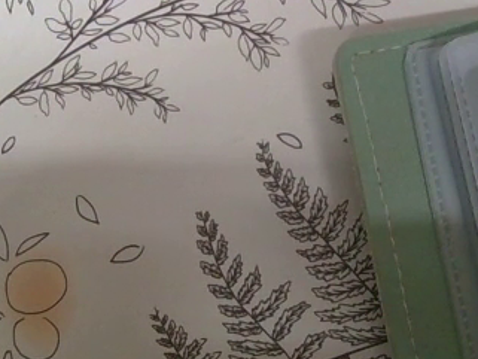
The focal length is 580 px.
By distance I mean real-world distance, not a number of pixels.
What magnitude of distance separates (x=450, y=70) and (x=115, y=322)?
0.259 feet

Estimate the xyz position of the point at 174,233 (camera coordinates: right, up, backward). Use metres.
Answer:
(-0.013, -0.011, -0.114)

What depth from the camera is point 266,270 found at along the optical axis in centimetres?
11.1

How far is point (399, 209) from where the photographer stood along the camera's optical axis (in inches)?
4.15

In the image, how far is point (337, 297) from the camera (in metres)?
0.109

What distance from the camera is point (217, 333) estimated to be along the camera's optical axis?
0.111 m

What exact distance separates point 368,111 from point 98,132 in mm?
54

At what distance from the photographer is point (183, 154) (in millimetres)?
116

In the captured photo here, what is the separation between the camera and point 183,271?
11.3 cm

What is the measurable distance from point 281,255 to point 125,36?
0.056 meters

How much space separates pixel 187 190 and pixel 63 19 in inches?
1.81

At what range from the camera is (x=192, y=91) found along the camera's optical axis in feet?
0.387

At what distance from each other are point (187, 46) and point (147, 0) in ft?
0.044

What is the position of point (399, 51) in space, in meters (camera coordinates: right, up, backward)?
(0.031, 0.025, -0.112)

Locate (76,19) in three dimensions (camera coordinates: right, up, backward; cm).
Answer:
(-3.5, 3.4, -12.3)

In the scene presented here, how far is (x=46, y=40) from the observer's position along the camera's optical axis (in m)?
0.123

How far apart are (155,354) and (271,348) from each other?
0.022 m

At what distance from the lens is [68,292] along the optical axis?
0.376 ft
